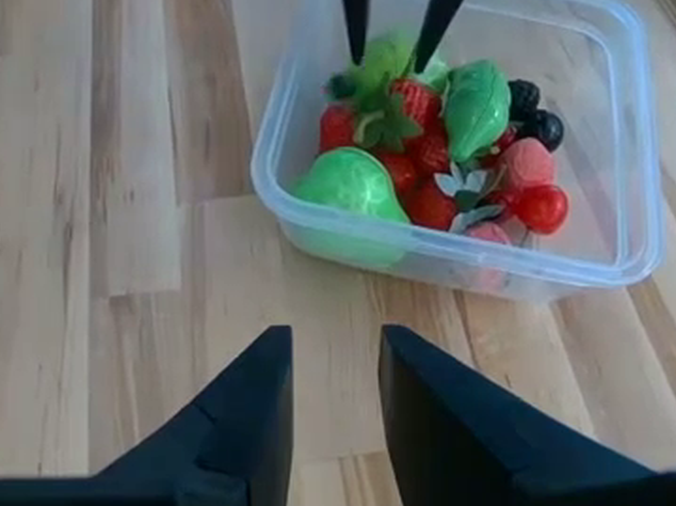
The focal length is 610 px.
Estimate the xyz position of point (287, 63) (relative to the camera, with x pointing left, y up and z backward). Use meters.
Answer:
(0.024, 0.087, -0.278)

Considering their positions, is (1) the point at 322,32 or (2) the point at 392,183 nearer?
(2) the point at 392,183

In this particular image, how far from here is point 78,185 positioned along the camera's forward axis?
30.0cm

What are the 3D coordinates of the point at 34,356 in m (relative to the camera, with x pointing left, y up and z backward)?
(0.134, -0.046, -0.259)

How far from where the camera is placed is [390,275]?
307 millimetres

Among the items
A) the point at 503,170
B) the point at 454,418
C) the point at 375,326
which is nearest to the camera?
the point at 454,418

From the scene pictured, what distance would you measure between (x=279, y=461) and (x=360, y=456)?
194 millimetres

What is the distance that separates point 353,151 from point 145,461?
240mm

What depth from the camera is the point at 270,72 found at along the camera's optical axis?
353 mm

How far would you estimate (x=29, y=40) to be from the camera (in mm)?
338

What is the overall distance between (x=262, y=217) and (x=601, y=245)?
177 mm

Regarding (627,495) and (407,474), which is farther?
(407,474)

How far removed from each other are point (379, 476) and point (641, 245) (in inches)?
5.73

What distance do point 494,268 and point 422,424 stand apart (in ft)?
0.600

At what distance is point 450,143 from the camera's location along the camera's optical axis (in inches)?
11.64

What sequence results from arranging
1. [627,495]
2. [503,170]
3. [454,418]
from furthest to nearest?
[503,170] > [454,418] > [627,495]

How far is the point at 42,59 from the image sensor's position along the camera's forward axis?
33.4 centimetres

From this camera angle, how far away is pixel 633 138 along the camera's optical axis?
306mm

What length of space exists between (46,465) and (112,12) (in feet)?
0.855

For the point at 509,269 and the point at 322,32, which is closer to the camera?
the point at 509,269

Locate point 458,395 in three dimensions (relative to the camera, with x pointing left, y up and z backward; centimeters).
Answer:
(-1.5, -1.8, -7.9)

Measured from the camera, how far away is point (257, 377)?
82 millimetres

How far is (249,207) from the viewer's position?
1.017ft
